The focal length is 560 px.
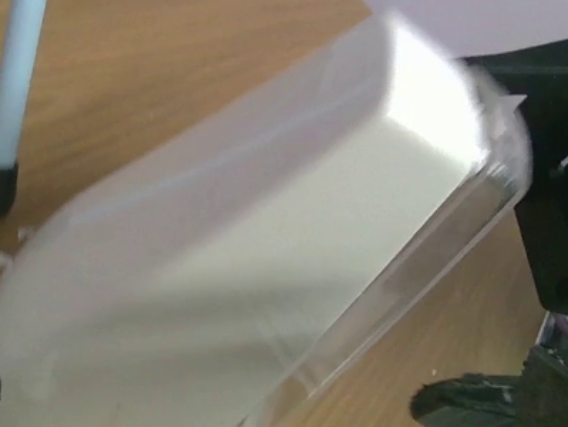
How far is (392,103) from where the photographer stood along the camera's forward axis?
10.6 cm

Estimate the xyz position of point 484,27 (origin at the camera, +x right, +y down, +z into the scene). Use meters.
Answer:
(0.226, -0.210, 0.631)

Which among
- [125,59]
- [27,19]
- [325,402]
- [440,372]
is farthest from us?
[440,372]

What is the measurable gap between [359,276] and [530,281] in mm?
445

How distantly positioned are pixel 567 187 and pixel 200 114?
0.788 ft

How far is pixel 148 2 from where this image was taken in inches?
15.78

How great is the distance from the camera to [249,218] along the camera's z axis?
12.2cm

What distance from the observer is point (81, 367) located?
16.2cm

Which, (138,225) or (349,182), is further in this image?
(138,225)

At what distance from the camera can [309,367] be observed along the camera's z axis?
0.160m

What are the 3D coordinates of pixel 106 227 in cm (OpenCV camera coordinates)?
(-5.1, 0.4, 15.7)

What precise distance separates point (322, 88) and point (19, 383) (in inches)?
5.14

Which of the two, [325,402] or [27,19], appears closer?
[27,19]

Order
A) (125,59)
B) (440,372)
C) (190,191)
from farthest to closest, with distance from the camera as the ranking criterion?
(440,372)
(125,59)
(190,191)

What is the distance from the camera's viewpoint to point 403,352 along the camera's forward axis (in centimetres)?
37.1

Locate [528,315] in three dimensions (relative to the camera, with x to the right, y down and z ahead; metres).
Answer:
(0.208, 0.086, 0.491)

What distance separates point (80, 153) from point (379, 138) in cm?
23.0

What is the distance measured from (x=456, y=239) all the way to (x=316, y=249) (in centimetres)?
3.1

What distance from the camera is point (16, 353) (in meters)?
0.167

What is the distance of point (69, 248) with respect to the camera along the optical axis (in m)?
0.164

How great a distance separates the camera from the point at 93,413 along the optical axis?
0.178m

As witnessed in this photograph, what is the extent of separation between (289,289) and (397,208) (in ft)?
0.113

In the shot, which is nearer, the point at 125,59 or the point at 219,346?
the point at 219,346
